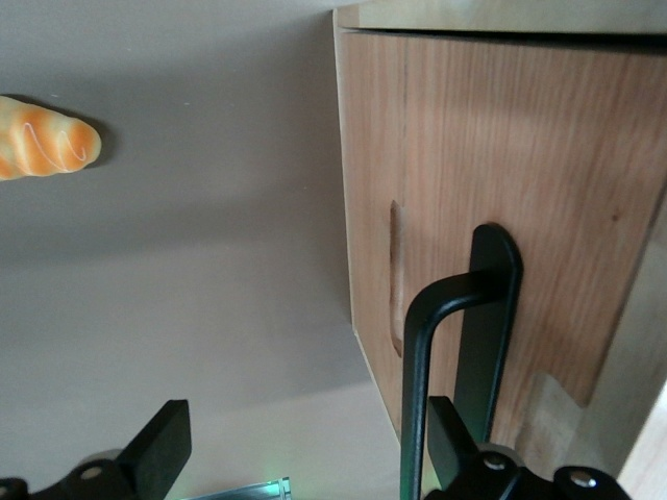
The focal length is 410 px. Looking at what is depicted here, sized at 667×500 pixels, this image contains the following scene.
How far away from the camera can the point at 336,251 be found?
0.436m

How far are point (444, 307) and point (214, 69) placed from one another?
0.286 meters

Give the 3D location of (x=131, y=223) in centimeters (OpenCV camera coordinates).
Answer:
(-19.0, -3.0, 37.4)

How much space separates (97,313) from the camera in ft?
1.349

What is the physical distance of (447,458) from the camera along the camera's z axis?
0.120 meters

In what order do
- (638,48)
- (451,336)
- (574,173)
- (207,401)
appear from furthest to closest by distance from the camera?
(207,401) → (451,336) → (574,173) → (638,48)

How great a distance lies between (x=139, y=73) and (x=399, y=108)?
0.733 feet

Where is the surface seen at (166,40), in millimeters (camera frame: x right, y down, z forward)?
(-132, -168, 311)

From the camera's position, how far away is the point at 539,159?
4.65 inches

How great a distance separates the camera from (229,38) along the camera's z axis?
31.9 cm

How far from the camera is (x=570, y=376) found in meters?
0.119

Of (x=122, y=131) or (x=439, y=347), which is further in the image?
(x=122, y=131)

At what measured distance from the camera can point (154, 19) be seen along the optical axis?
304 millimetres

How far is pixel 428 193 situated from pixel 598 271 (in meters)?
0.108

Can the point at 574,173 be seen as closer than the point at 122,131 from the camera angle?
Yes

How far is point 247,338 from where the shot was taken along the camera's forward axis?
46.5cm

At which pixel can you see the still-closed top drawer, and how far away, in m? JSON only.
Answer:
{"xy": [500, 188], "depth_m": 0.140}

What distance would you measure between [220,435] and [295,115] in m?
0.424
